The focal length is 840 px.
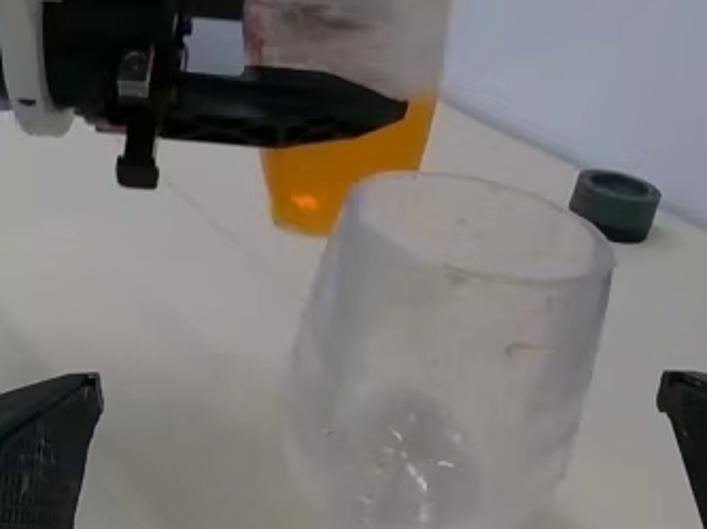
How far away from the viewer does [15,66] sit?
0.246 meters

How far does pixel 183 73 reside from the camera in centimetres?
26.1

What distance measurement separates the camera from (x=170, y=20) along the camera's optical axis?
0.250m

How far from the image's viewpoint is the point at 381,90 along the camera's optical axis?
267 mm

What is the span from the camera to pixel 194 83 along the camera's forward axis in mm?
261

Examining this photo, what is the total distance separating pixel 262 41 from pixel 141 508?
0.183m

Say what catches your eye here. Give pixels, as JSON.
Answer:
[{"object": "orange drink", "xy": [347, 168]}]

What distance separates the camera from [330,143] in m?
0.278

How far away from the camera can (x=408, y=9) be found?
9.95 inches

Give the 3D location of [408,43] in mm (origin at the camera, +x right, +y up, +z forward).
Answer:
(16, 67, 260)

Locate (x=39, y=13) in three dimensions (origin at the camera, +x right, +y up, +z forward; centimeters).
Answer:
(-9.1, 7.2, 23.9)

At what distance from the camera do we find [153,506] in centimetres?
32.1
